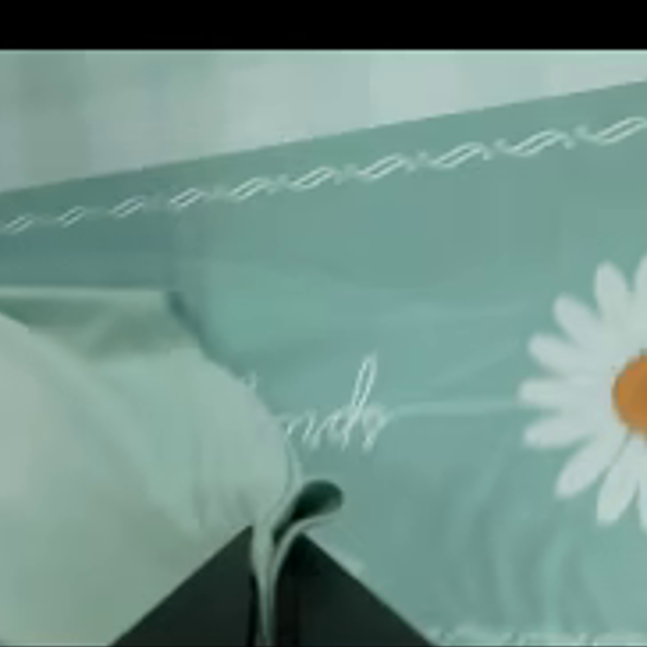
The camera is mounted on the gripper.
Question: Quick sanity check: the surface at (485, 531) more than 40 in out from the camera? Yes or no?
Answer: No

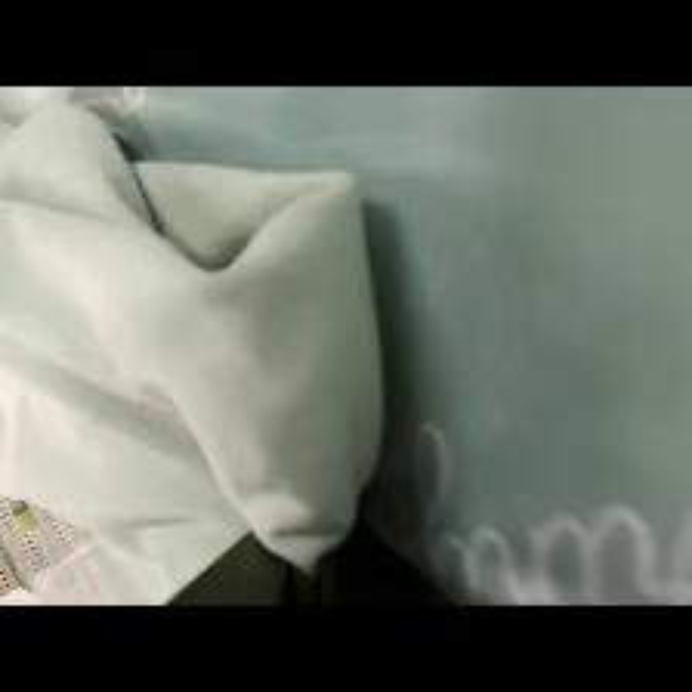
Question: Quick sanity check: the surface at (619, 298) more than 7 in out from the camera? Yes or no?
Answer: No

